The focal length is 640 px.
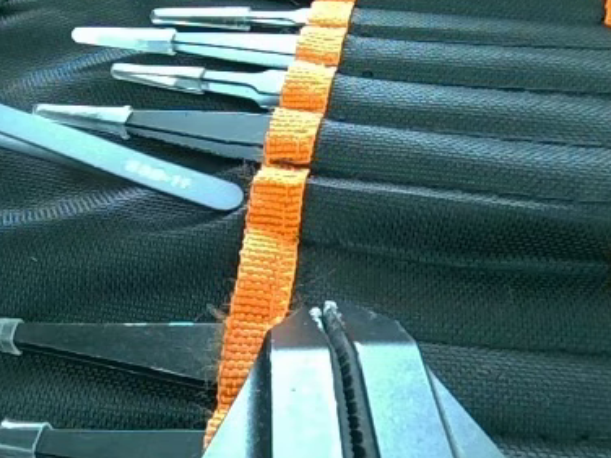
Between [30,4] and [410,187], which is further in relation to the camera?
[30,4]

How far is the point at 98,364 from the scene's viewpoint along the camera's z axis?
10.4cm

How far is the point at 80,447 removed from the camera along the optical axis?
0.094m

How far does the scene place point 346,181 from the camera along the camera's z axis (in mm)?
119

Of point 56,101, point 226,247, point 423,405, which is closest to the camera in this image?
point 423,405

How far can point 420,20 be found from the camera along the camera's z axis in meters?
0.150

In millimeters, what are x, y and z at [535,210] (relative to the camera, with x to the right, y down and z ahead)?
(38, -3, 110)

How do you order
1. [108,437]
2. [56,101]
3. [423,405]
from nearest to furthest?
[423,405] → [108,437] → [56,101]

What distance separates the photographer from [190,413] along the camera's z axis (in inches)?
3.94

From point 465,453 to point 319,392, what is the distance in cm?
1.6

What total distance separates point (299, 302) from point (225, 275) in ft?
0.048

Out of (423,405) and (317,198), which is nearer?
(423,405)

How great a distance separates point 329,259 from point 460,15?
0.230 feet

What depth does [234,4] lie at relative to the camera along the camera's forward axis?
16.1 centimetres

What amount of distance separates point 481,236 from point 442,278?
0.011m

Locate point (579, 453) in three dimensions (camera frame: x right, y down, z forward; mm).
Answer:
(41, 34, 96)

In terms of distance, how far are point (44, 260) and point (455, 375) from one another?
0.251ft

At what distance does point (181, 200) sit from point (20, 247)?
0.032 meters

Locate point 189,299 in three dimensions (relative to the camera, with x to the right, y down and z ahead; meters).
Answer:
(-0.021, 0.013, 0.113)

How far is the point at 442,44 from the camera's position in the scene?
0.145 metres

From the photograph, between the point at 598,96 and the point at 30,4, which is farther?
the point at 30,4

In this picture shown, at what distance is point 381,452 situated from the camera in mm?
63

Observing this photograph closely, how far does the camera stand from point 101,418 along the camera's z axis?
3.92 inches
